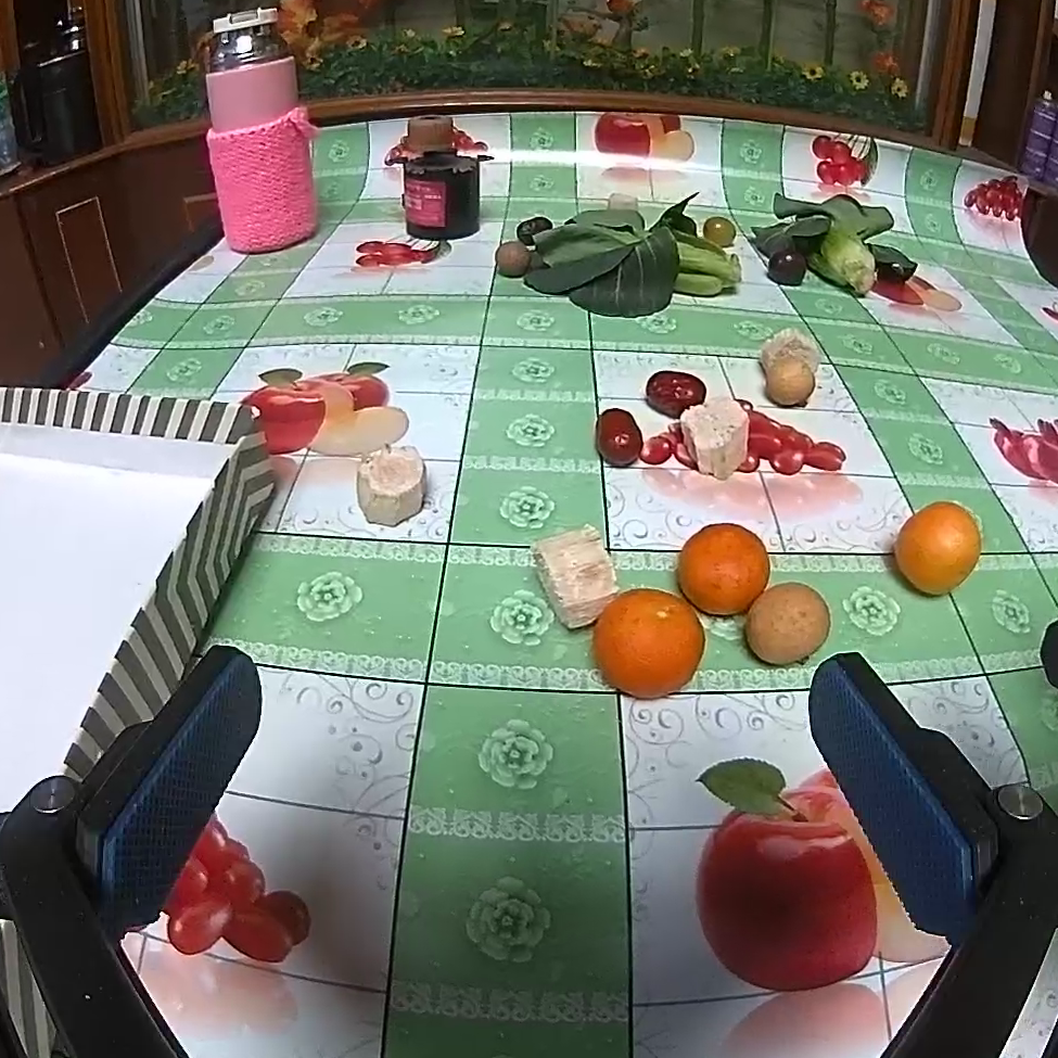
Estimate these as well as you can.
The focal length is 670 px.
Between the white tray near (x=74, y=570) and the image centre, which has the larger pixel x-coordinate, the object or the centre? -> the centre
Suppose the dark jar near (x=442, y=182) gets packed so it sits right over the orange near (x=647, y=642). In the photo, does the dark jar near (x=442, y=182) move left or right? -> right
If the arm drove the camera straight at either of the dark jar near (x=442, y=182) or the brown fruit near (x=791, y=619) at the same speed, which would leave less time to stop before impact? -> the brown fruit
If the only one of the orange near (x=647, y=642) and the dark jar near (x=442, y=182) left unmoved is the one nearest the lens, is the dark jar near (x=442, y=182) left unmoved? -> no
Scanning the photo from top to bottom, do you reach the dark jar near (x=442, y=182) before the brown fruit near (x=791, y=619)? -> yes
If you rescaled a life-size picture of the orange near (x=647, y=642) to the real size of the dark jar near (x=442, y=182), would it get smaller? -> no
